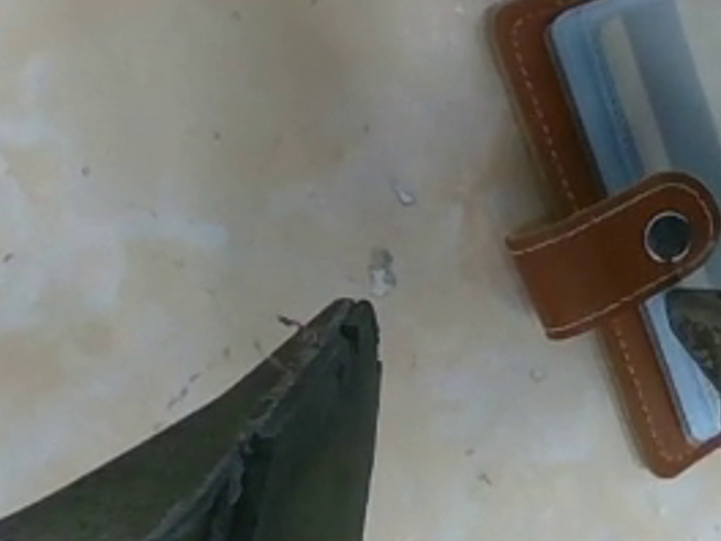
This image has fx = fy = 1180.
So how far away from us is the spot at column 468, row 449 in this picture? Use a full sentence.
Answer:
The estimated depth of the spot at column 468, row 449 from the camera is 9.2 inches.
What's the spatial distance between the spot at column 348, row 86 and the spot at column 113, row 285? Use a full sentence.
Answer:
Measured in 3D, the distance from the spot at column 348, row 86 to the spot at column 113, row 285 is 2.1 inches.
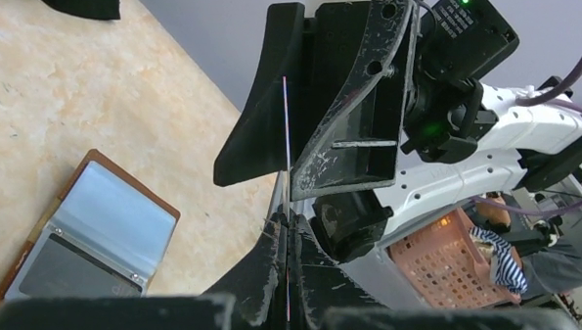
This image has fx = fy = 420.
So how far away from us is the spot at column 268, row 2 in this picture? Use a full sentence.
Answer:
The estimated depth of the spot at column 268, row 2 from the camera is 27.7 inches.
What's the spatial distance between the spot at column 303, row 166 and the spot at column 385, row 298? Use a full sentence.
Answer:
Measured in 3D, the distance from the spot at column 303, row 166 to the spot at column 385, row 298 is 26.5 inches.
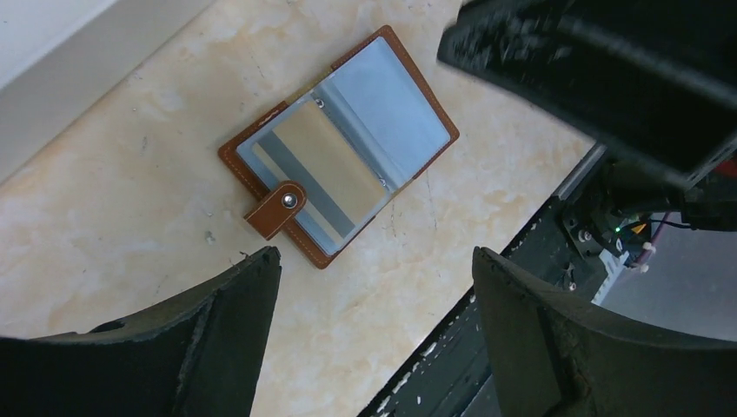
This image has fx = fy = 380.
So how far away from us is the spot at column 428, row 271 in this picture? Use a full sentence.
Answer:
The estimated depth of the spot at column 428, row 271 from the camera is 12.0 inches.
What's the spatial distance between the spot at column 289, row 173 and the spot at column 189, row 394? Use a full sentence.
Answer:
Measured in 3D, the distance from the spot at column 289, row 173 to the spot at column 189, row 394 is 7.1 inches.
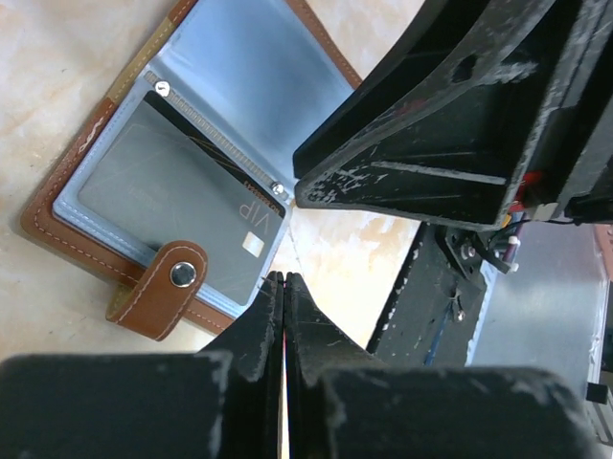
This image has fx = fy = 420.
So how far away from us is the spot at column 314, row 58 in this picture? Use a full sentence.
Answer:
The estimated depth of the spot at column 314, row 58 from the camera is 8.1 inches.
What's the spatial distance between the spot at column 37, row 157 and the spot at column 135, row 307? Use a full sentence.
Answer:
Measured in 3D, the distance from the spot at column 37, row 157 to the spot at column 135, row 307 is 2.4 inches.
